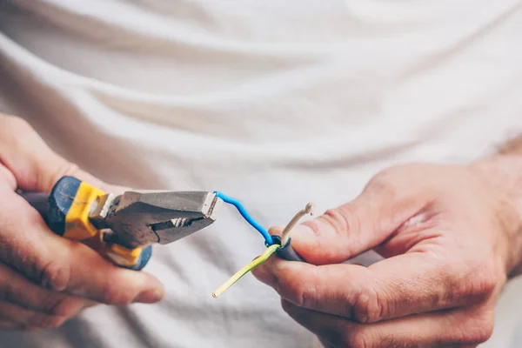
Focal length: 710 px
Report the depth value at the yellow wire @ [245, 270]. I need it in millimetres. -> 319 mm.
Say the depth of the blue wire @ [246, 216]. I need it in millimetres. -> 321 mm.
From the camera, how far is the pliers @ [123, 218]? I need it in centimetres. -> 34.1 cm.
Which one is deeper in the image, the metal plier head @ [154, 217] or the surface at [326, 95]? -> The surface at [326, 95].
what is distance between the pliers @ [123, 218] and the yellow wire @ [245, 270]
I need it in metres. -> 0.066 m.
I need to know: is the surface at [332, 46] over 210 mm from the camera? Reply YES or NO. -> YES.
